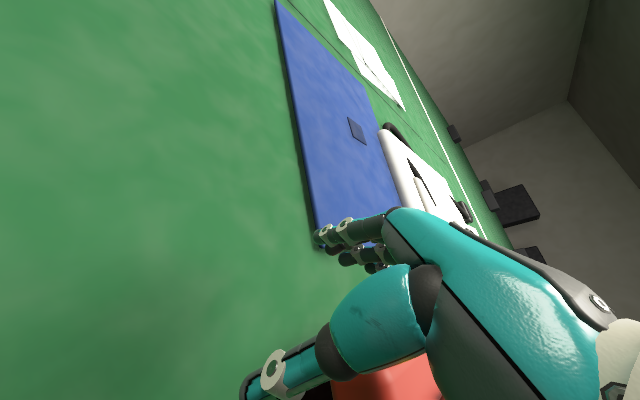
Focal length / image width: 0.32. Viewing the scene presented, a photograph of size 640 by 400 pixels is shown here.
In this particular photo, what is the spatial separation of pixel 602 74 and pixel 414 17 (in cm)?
372.5

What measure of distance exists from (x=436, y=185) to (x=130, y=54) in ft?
2.492

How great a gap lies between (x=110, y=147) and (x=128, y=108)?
38 millimetres

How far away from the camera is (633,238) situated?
460.8 cm

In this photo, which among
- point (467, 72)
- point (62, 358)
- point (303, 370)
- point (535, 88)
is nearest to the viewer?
point (303, 370)

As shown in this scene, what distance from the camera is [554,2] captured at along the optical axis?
3.332 meters

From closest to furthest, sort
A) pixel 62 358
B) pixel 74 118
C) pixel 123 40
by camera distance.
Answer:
pixel 62 358, pixel 74 118, pixel 123 40

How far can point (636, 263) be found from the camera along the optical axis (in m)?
4.535

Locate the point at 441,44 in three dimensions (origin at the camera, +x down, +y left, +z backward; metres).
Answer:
(-2.479, -1.937, -3.613)

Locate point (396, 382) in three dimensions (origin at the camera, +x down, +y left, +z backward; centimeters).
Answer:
(10.1, -4.2, -12.6)

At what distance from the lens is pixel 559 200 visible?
540.4 centimetres

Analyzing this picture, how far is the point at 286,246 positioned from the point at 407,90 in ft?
5.358

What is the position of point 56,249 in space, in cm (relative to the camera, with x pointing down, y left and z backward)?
(2.5, 13.3, -11.5)

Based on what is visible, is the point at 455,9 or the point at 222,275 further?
the point at 455,9

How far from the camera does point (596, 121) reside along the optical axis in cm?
487.2

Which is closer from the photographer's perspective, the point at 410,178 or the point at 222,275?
the point at 222,275

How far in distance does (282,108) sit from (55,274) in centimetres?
27.5

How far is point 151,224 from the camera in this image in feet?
0.488

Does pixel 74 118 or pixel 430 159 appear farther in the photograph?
pixel 430 159

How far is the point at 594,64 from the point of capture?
4023 mm

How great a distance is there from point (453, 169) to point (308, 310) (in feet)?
5.748

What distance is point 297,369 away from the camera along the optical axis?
66 mm

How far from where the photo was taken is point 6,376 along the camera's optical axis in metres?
0.092
